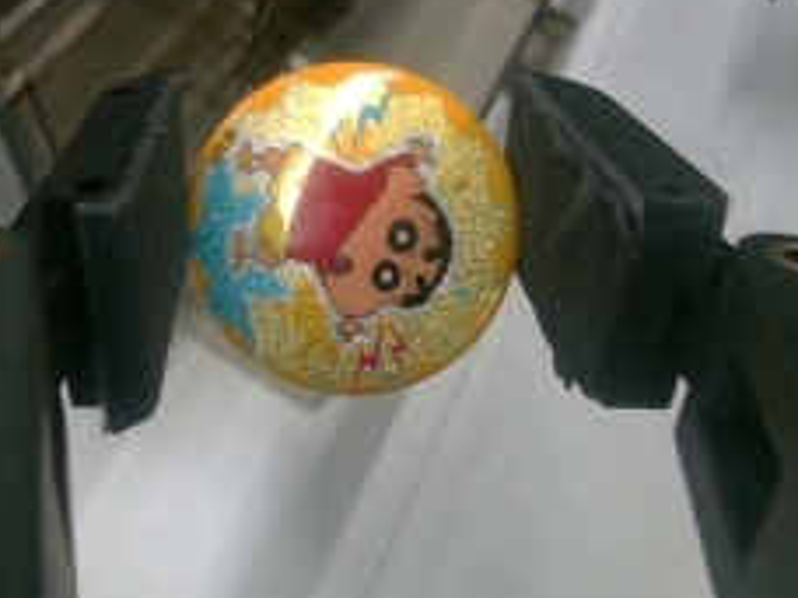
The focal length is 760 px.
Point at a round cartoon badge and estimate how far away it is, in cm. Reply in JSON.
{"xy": [351, 194], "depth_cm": 9.0}
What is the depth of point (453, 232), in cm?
9.1
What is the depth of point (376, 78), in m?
0.09
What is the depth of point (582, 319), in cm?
8.1
